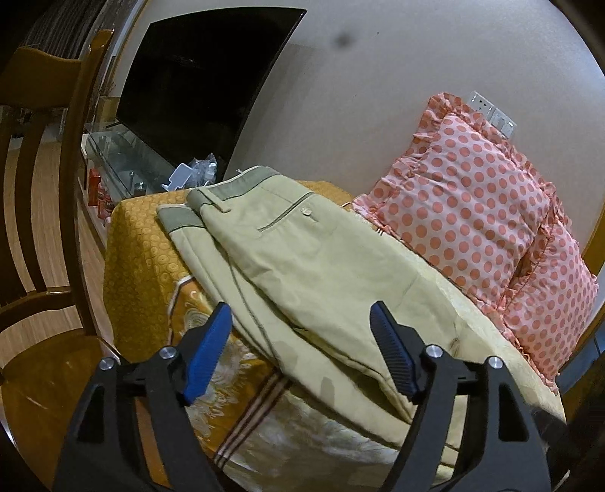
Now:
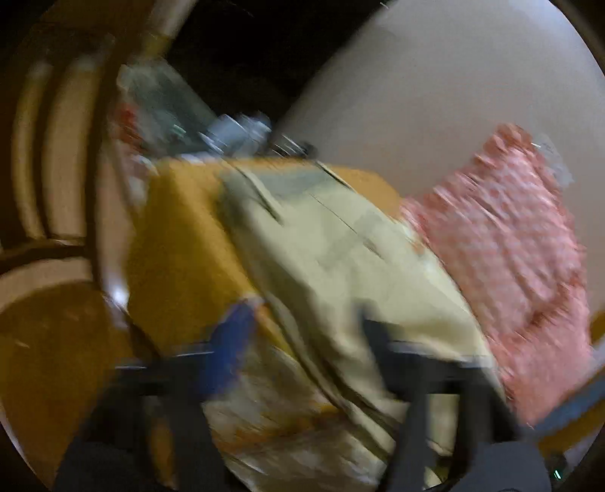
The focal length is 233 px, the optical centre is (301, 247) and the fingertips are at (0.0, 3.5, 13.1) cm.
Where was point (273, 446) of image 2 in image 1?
[245, 431]
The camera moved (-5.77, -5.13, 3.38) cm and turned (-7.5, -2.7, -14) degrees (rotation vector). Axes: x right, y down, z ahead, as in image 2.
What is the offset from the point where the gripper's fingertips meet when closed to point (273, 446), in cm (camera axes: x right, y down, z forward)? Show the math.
Same point in image 1: (245, 431)
Lens distortion: too large to triangulate
Depth by eye ~ 14.4 cm
Right of the camera ~ -2.4 cm
Down from the camera ~ 17.0 cm
From the fingertips = (right, down, depth) - fingertips = (-2.4, 17.0, 14.4) - (0.0, 3.5, 13.1) = (-2.4, 13.5, 1.3) cm
Is that point where the fingertips would close? no
